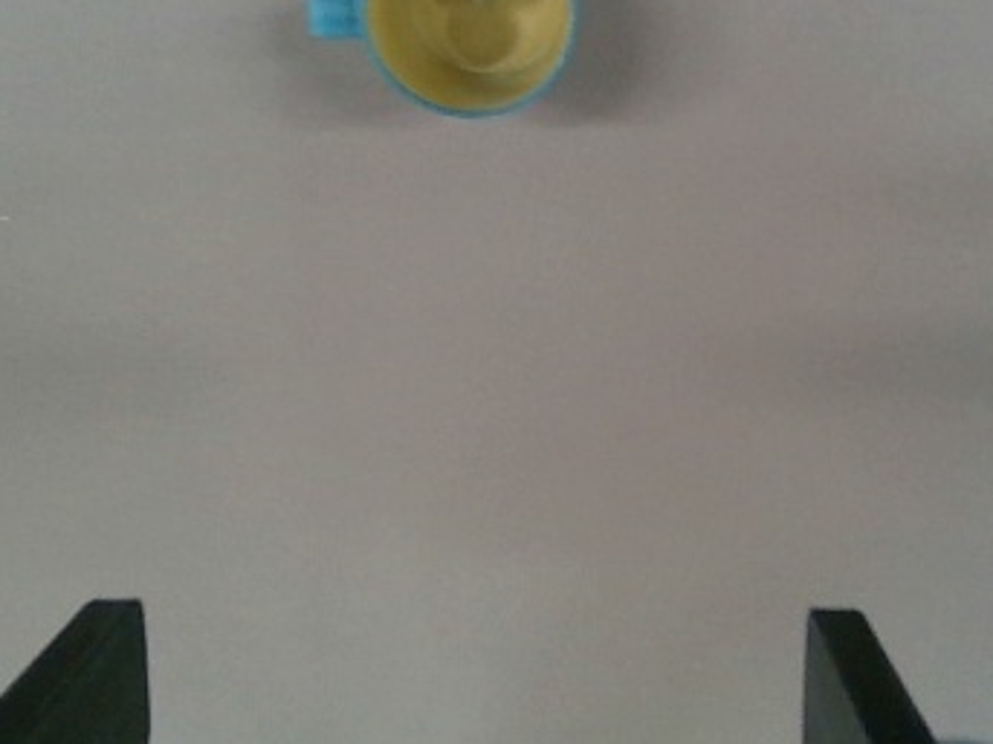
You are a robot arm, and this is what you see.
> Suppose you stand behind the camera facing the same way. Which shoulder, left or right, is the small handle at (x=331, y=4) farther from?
right
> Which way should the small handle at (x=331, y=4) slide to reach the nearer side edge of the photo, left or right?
left
